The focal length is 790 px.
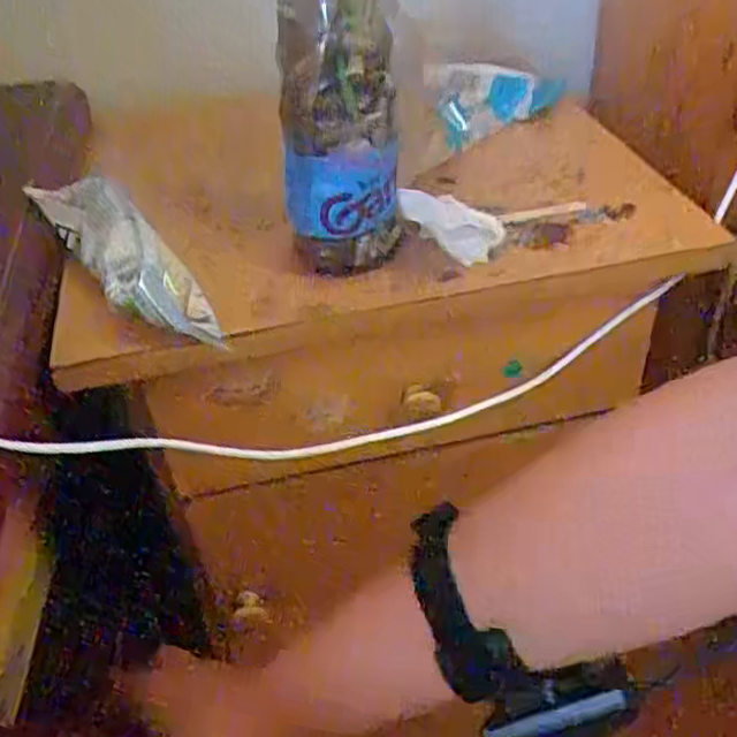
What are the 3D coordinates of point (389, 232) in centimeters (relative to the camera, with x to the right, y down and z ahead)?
(1.2, -7.7, 44.6)

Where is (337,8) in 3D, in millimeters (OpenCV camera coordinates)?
(-14, -171, 374)

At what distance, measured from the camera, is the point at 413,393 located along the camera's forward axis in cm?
50.4

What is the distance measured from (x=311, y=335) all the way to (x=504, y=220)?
5.63 inches

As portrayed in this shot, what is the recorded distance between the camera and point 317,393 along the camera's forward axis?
0.493m

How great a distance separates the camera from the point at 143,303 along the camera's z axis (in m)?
0.395

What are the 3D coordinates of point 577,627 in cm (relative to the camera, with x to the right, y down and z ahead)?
(8.3, 10.3, 31.4)

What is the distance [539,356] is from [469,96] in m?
0.224

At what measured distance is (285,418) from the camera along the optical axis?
19.81 inches

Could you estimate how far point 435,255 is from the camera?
0.457 meters

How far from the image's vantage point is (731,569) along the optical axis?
0.289m

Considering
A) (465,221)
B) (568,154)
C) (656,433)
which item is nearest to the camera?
(656,433)

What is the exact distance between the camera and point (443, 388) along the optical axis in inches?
19.87

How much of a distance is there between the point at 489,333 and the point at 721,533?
0.219 metres

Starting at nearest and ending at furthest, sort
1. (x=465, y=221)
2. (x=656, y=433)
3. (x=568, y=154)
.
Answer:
(x=656, y=433) → (x=465, y=221) → (x=568, y=154)

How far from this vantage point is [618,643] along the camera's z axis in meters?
0.313

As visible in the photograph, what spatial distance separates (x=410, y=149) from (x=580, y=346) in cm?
17.7

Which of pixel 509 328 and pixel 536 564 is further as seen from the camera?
pixel 509 328

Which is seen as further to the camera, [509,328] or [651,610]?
[509,328]

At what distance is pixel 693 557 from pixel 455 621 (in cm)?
10.0

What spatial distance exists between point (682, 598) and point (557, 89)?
17.52 inches

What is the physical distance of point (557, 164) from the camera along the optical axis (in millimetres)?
579

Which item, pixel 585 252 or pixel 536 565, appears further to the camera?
pixel 585 252
